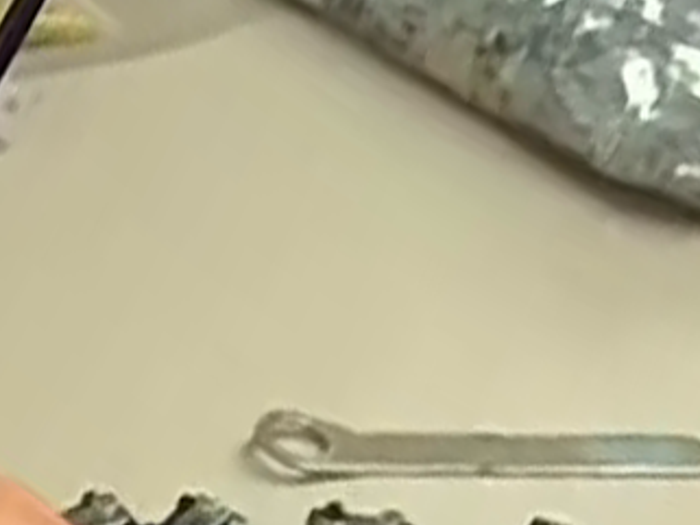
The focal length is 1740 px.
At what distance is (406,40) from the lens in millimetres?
611

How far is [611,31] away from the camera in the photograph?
1.901ft

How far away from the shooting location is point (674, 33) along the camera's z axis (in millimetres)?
581

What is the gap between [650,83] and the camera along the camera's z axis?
55.8cm

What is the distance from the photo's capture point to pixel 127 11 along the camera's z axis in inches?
24.40

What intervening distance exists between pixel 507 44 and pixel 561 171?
4.6 centimetres

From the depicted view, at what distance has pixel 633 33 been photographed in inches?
22.80

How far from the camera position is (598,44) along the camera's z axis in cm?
57.3

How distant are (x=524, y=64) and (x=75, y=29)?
158 millimetres

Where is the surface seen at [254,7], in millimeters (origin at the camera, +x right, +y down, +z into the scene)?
(-36, -94, 648)

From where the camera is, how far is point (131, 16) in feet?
2.041

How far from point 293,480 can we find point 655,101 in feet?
0.677

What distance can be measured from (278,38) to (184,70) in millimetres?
58

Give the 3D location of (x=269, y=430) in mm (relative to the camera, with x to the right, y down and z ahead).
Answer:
(-20, 41, 427)

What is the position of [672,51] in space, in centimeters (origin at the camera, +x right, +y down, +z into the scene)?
(10.3, -6.8, 56.6)

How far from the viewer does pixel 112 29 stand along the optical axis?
2.023 feet
